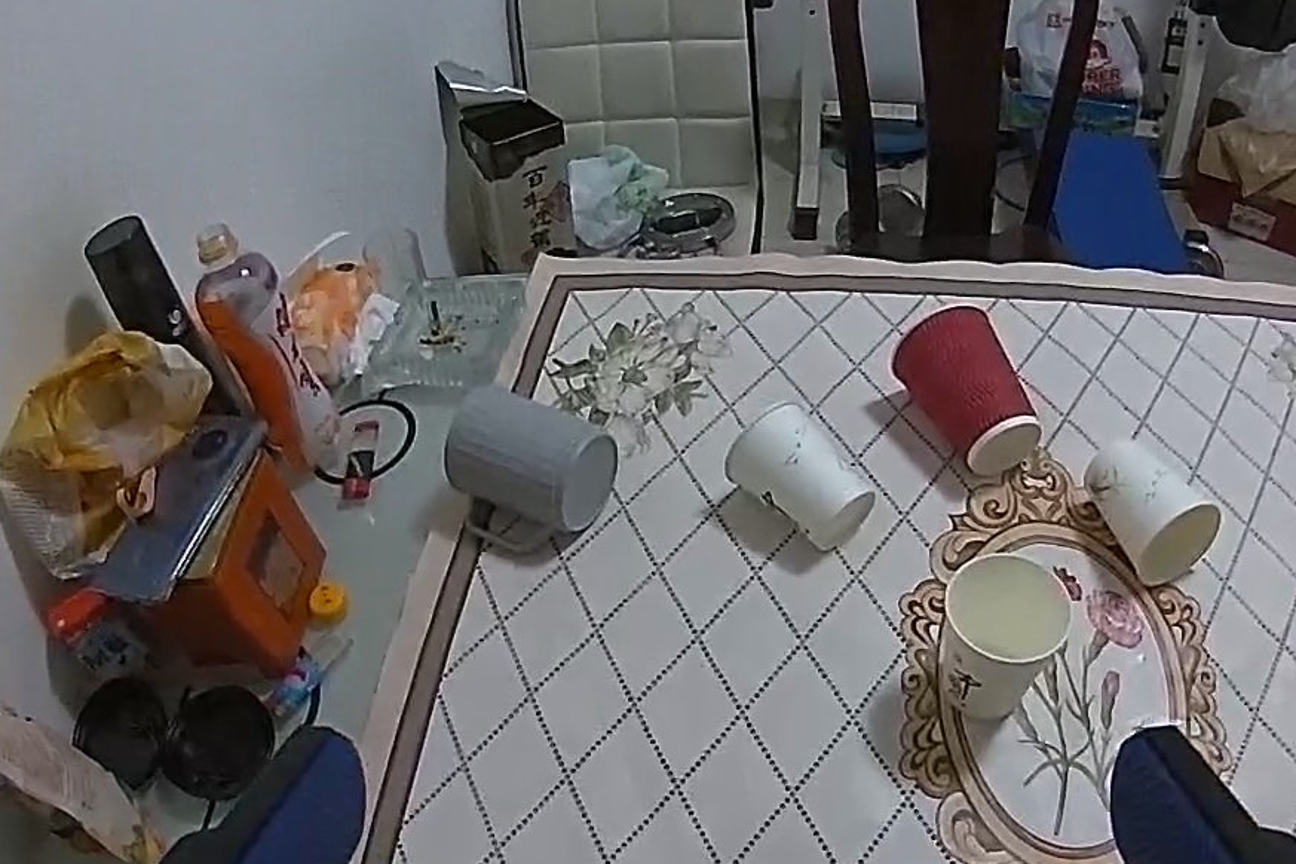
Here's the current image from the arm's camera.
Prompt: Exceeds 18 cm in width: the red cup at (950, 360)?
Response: no

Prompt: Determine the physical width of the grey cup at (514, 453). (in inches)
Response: approximately 3.1 in

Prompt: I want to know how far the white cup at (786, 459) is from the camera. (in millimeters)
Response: approximately 612 mm

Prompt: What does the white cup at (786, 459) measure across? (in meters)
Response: approximately 0.063 m

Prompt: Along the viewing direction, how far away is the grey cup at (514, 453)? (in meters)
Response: approximately 0.613 m

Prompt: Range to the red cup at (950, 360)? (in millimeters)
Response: approximately 657 mm

